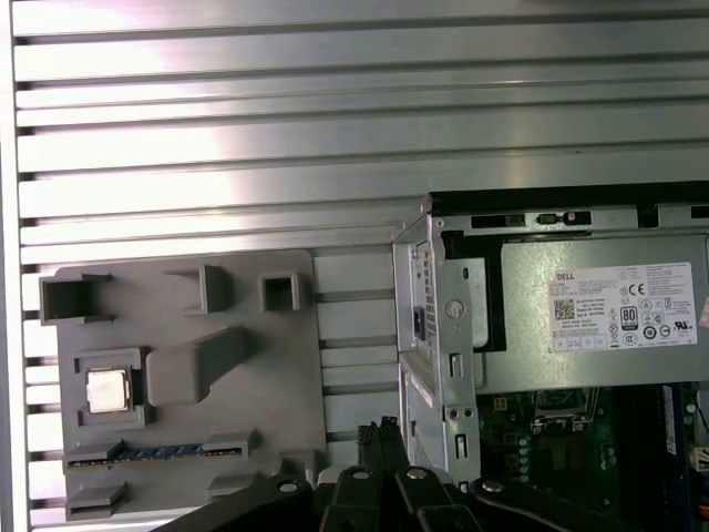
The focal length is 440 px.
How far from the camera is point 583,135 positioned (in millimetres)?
389

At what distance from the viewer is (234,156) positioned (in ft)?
1.247

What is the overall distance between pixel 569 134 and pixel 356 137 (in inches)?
7.55

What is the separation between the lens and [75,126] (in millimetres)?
378

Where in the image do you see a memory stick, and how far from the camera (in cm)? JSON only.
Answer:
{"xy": [167, 450], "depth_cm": 35.2}

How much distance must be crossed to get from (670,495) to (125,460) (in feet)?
1.424

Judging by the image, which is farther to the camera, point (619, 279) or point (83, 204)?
point (83, 204)

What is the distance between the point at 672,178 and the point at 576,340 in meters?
0.268

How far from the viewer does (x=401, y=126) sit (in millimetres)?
385

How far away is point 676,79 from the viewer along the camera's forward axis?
393mm

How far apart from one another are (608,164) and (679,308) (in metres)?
0.209

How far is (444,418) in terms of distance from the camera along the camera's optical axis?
206 mm

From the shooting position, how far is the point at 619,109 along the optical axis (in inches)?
15.40

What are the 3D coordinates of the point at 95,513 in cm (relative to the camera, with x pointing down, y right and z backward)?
(18.9, -20.2, -33.8)

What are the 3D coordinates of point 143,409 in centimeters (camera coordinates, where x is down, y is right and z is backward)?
(11.2, -17.2, -35.4)

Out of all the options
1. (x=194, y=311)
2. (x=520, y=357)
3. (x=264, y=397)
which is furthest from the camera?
(x=264, y=397)

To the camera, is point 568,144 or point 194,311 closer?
point 194,311

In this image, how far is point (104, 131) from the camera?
1.241ft
